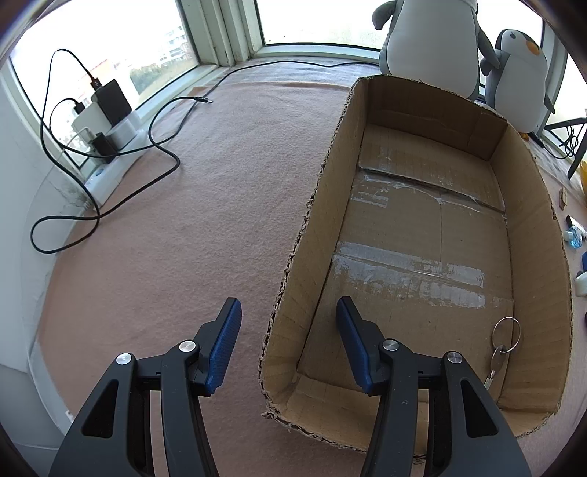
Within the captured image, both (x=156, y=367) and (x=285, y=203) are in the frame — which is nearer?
(x=156, y=367)

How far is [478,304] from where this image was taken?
0.371 feet

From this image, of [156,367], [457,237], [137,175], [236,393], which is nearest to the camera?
[156,367]

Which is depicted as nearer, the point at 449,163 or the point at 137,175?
the point at 449,163

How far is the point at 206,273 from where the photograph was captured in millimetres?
157

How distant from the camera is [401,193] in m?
0.163

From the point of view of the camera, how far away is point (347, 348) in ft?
0.316

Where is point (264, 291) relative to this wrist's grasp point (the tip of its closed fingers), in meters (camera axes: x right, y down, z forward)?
(-0.016, -0.005, 0.015)

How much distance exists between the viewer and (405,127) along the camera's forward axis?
0.195m

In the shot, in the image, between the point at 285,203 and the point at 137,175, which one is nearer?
the point at 285,203

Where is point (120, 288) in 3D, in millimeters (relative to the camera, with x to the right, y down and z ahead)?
(-152, 39, 159)

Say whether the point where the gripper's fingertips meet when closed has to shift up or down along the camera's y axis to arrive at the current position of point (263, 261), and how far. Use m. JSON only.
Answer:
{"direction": "up", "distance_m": 0.024}

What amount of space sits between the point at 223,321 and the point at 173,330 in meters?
0.074

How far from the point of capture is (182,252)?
168 mm

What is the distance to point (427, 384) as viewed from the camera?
0.062 meters

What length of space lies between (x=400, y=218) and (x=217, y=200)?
0.150 m

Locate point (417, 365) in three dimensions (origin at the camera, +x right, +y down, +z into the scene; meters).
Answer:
(0.045, 0.043, 0.063)

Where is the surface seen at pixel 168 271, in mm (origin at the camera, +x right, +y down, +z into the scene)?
(-96, 21, 162)

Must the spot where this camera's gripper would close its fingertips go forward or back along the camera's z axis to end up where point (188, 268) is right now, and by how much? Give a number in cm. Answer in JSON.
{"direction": "forward", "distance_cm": 3.0}

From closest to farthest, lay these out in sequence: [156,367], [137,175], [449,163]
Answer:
[156,367]
[449,163]
[137,175]

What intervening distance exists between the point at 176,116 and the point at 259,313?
1.100 feet

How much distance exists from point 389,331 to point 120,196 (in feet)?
1.005

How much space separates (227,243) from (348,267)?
0.294ft

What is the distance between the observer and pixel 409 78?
0.793 feet

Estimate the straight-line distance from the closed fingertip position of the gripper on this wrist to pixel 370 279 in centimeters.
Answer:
5.3

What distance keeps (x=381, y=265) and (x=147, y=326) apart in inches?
6.94

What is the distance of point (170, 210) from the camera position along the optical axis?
191mm
